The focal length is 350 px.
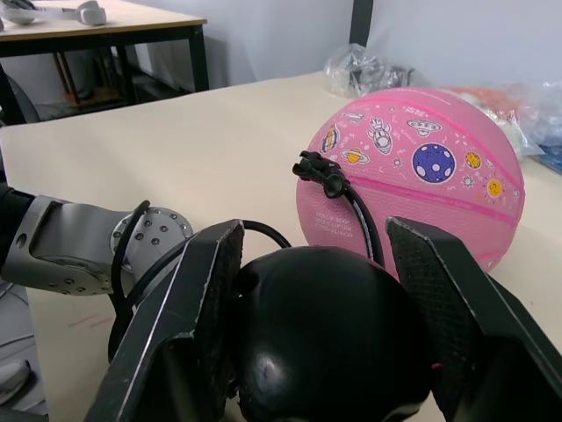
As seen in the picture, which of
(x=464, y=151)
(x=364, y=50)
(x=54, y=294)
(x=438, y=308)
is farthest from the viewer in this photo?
(x=364, y=50)

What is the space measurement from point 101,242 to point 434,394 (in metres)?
0.24

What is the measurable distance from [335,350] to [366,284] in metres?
0.02

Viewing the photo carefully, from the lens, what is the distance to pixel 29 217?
225 mm

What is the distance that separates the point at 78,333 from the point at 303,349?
0.904 feet

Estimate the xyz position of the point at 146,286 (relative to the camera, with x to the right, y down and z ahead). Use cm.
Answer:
(-8.3, 4.7, 20.7)

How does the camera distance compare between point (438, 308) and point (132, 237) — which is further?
point (132, 237)

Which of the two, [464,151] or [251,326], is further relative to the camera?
[464,151]

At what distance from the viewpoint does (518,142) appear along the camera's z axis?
1.562 ft

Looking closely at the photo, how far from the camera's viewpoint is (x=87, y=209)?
250 millimetres

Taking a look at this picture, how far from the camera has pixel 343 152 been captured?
23.8cm

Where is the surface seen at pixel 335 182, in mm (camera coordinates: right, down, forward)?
(31, -15, 201)

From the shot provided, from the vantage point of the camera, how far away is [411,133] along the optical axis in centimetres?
22.2

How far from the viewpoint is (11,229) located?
0.723 ft

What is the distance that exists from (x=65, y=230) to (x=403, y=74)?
25.60 inches

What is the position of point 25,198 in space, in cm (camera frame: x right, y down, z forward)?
(-17.8, -0.7, 23.2)

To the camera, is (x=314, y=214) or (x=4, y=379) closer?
(x=314, y=214)

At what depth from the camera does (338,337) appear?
0.07 metres

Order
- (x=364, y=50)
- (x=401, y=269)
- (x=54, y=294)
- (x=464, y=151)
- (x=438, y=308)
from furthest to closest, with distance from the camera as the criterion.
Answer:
(x=364, y=50)
(x=54, y=294)
(x=464, y=151)
(x=401, y=269)
(x=438, y=308)

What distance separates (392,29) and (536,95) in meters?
0.46

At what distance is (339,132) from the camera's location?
0.25m

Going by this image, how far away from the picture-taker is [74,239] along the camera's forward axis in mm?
236

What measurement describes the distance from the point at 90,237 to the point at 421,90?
26.2 centimetres
